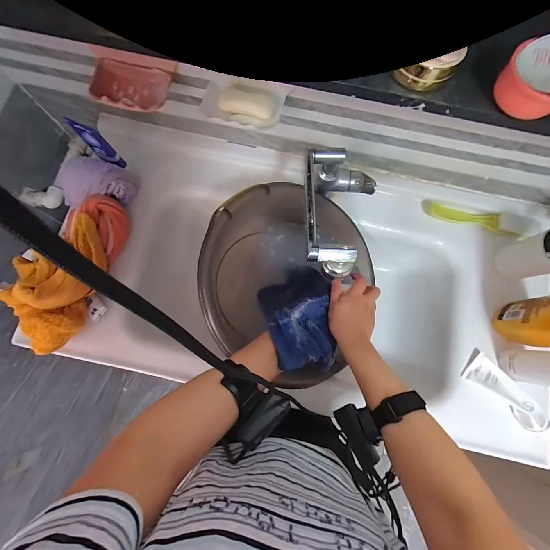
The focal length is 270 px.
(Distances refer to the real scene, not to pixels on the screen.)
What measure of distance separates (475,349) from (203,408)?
52.7 cm

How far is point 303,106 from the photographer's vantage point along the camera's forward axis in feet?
1.519

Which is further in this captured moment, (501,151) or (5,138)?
(5,138)

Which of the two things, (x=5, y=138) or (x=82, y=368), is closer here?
(x=5, y=138)

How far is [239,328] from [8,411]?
81.6cm

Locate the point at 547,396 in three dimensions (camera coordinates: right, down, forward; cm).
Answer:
(51.6, 22.9, 51.2)

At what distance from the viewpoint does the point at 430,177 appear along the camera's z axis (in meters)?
0.576

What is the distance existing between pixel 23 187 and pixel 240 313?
63.7cm

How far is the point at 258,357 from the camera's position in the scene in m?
0.374

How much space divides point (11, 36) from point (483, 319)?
0.974 m

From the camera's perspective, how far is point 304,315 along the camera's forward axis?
0.427 metres

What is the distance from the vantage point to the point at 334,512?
0.795 ft

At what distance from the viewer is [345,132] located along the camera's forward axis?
1.609 ft

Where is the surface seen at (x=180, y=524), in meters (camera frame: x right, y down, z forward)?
(-0.068, 0.181, 0.196)

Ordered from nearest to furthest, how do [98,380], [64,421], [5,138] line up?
[5,138]
[64,421]
[98,380]

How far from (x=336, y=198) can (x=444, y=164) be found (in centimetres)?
21.8

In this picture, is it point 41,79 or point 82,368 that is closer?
point 41,79

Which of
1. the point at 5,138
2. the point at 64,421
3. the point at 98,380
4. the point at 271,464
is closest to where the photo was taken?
the point at 271,464

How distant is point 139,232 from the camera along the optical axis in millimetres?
583

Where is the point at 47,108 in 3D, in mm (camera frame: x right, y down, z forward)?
(-541, -395, 643)

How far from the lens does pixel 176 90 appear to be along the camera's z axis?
47.2 cm

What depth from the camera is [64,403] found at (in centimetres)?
104.1

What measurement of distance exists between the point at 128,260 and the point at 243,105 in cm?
36.8
